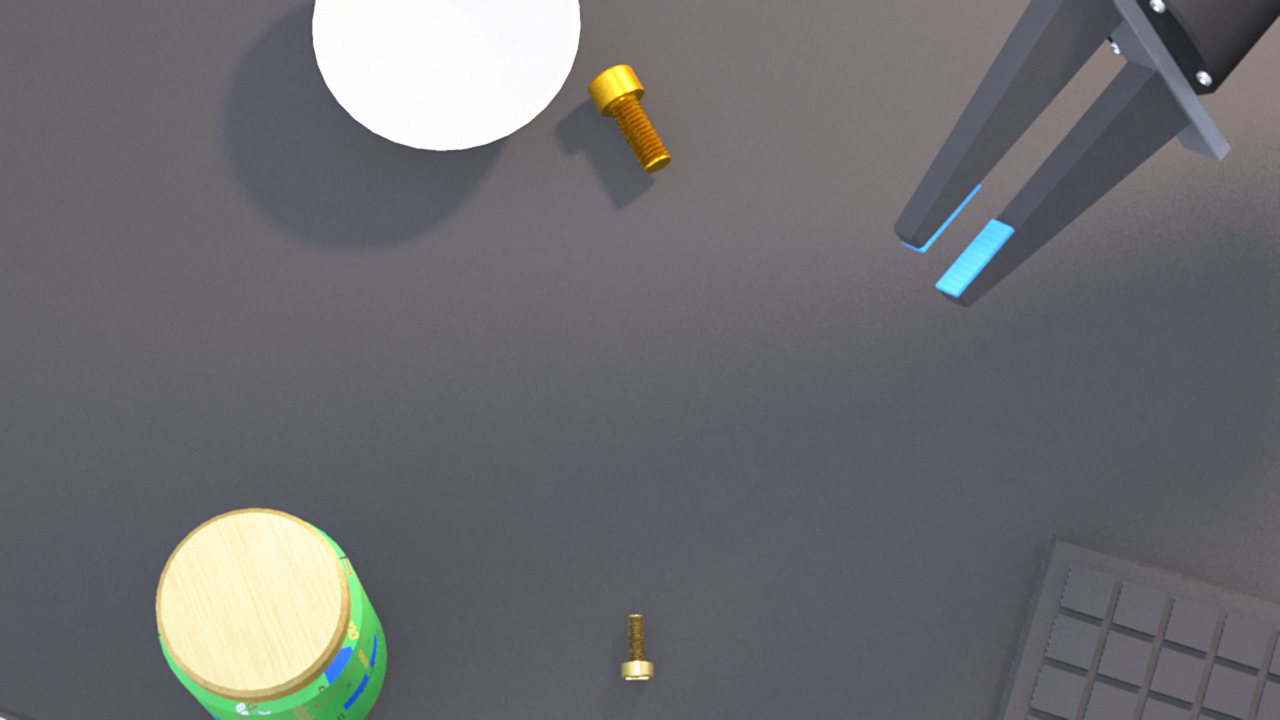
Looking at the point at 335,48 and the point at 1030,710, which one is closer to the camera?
the point at 1030,710

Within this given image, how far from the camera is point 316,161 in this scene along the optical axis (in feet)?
3.62

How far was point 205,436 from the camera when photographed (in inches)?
42.25

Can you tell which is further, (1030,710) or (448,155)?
(448,155)

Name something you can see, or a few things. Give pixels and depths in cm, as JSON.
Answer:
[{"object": "jar", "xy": [269, 621], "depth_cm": 94.1}]

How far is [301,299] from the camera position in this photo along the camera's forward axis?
3.568ft

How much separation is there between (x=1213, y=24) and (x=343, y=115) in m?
0.36

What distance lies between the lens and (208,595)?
94.4cm

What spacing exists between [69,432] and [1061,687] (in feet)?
1.22

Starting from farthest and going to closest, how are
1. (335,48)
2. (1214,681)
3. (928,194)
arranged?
(335,48)
(1214,681)
(928,194)

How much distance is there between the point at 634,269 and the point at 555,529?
4.07 inches

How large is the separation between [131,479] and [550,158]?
19.7 cm

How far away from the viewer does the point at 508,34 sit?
1112 mm

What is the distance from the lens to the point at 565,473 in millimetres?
1067

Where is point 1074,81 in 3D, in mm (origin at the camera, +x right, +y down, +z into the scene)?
(165, -106, 1108)

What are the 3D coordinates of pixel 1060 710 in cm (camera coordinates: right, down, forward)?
(14.7, 12.3, 102.3)

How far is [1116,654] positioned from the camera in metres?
1.03

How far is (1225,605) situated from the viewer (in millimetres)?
1036
